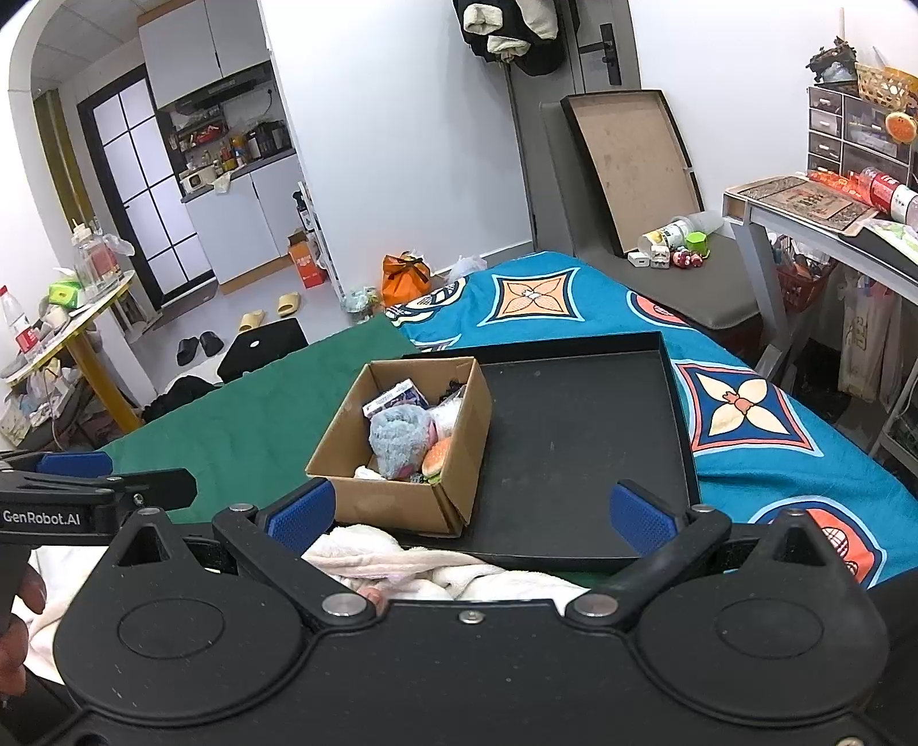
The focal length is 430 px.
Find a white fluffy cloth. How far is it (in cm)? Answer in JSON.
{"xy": [402, 566], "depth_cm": 35.0}
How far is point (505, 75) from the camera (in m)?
1.477
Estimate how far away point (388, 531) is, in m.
0.446
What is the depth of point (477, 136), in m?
1.606
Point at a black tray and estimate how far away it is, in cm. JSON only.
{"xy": [580, 436], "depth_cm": 50.8}
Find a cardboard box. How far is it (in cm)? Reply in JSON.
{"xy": [396, 505], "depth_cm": 40.0}
